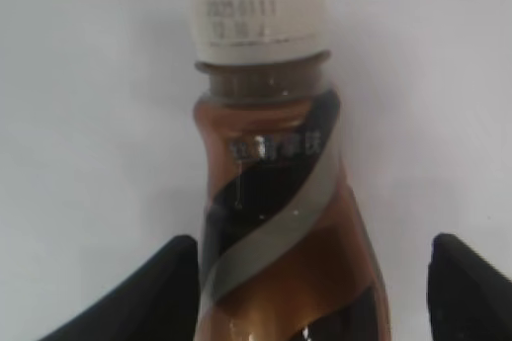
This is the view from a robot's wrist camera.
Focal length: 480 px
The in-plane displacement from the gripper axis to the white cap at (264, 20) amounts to 1.2 cm to the left and 5.9 cm up.
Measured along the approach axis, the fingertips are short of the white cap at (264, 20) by 1.4 cm.
